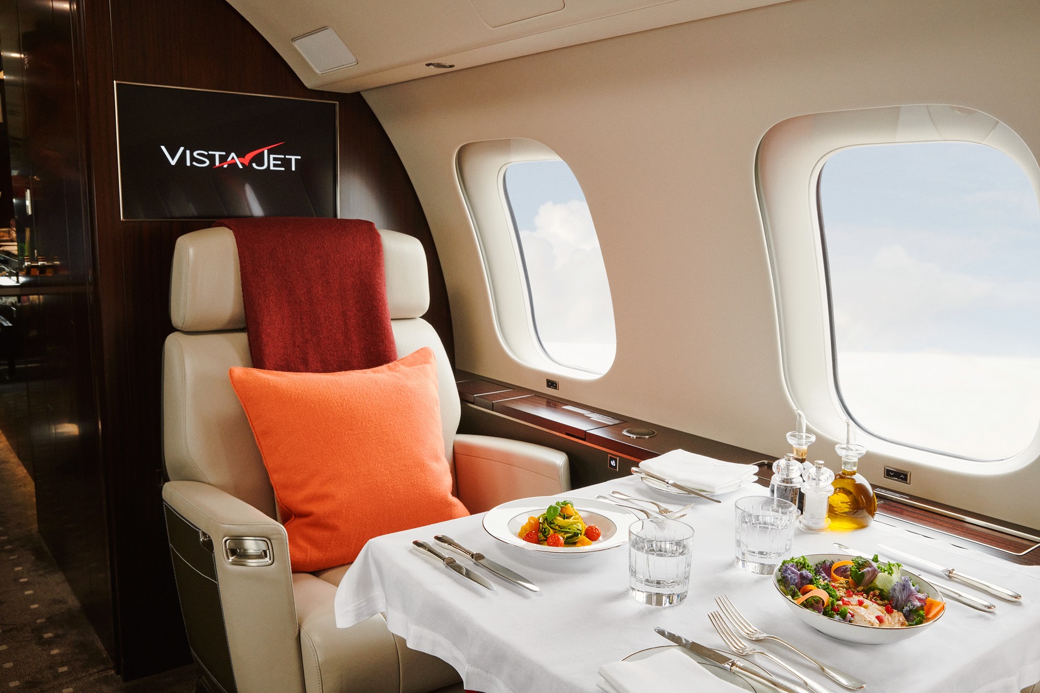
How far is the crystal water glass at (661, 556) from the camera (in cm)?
119.0
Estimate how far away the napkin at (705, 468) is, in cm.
163.5
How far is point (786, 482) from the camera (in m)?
1.45
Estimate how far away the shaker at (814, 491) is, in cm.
144.5
